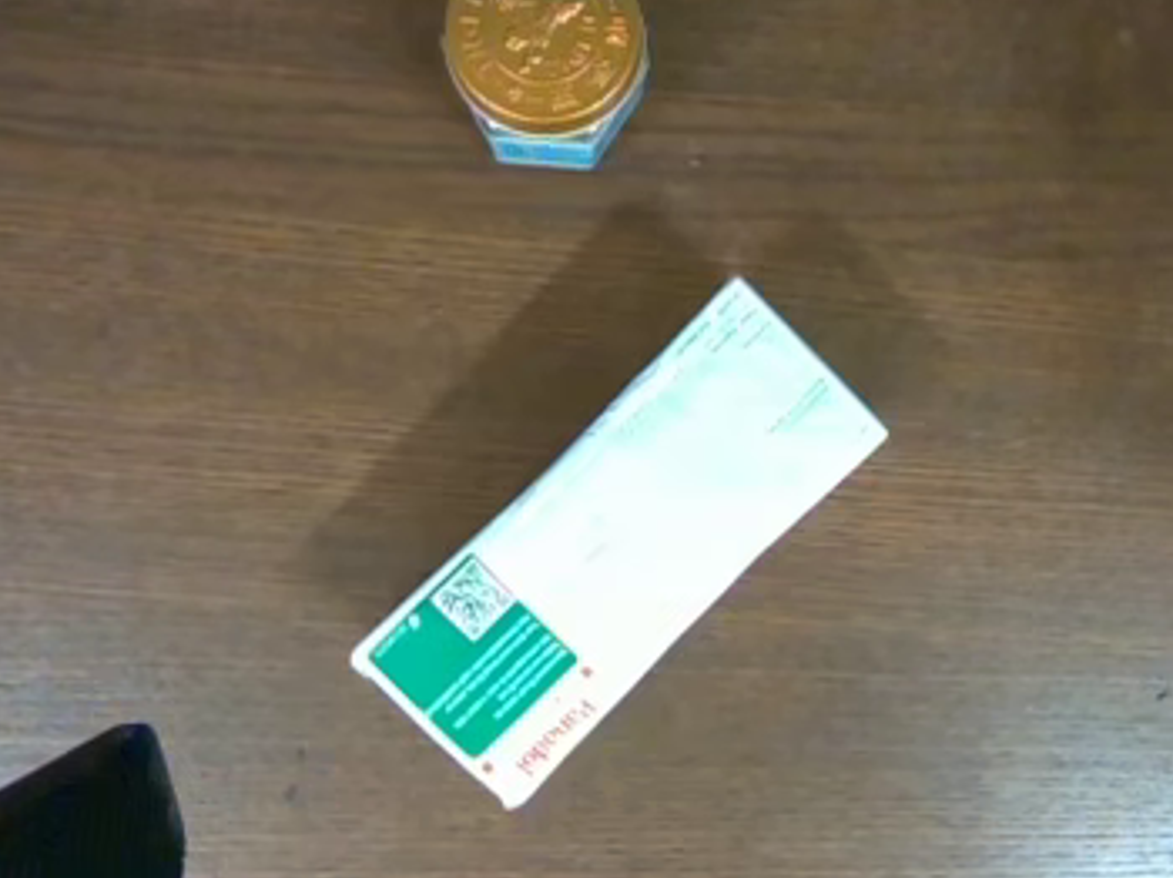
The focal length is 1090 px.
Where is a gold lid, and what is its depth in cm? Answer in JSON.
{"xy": [544, 35], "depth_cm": 21.7}
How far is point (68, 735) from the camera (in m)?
0.257
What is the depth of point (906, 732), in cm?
28.1
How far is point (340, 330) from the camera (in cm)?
26.3
